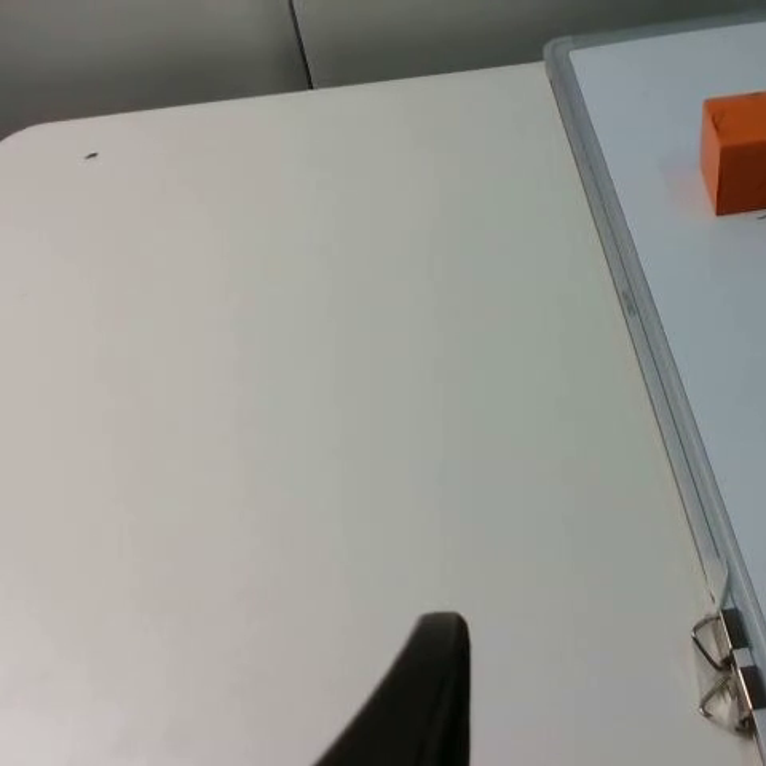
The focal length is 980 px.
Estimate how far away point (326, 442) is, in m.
0.516
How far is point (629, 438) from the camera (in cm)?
50.4
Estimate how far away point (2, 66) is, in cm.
76.8
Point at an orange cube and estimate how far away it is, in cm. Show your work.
Location: (754, 136)
Opposite edges: (745, 95), (760, 207)
Span in pixels = sqrt((760 - 745)**2 + (207 - 95)**2) = 113 px
True span ~ 6.7 cm
Depth = focal length * true span / span in pixels = 980 * 6.7 / 113 = 58.1 cm
